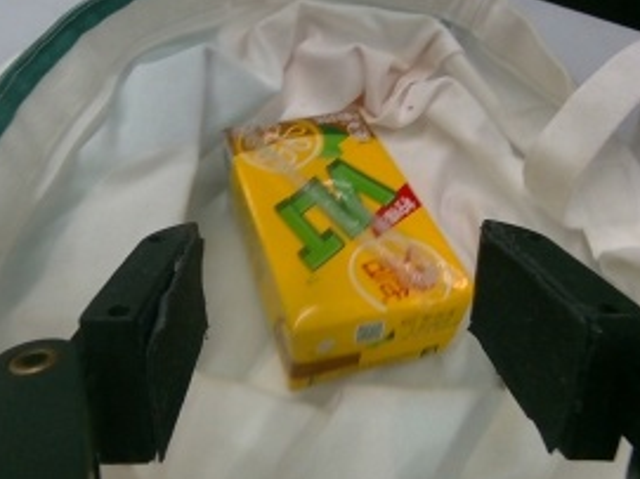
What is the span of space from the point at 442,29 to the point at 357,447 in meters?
0.20

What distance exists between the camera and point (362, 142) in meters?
0.22

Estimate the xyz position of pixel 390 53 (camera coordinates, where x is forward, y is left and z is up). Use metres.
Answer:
(0.267, -0.037, 0.097)

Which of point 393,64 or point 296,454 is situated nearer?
point 296,454

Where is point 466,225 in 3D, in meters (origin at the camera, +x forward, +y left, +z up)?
(0.239, -0.067, 0.007)

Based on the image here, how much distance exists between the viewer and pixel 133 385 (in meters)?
0.07

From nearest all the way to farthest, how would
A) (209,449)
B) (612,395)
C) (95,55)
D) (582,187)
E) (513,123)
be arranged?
(612,395) < (209,449) < (95,55) < (582,187) < (513,123)

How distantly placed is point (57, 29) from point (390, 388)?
0.578 feet

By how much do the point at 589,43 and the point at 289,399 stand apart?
379mm

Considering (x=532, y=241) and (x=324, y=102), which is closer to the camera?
(x=532, y=241)

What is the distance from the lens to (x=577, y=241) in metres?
0.23

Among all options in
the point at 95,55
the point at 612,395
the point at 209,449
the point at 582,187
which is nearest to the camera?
the point at 612,395

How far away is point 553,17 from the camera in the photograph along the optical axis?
426 mm

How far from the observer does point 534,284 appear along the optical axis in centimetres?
7.4

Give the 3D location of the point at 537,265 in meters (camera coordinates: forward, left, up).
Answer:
(0.077, -0.032, -0.004)

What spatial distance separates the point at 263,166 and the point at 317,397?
0.09 m

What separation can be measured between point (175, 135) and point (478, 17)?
16.0 cm

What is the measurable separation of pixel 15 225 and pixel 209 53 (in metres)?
0.12

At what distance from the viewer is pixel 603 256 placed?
0.693 feet

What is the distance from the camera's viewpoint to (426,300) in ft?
0.56

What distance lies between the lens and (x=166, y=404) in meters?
0.08

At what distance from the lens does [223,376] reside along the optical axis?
179 mm

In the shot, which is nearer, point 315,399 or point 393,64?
point 315,399
